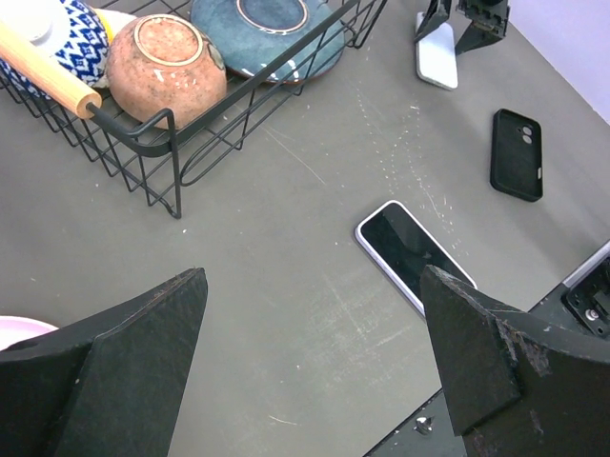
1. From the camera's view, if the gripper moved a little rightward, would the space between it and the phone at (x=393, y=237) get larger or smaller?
Smaller.
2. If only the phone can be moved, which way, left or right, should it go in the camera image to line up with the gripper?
Left.
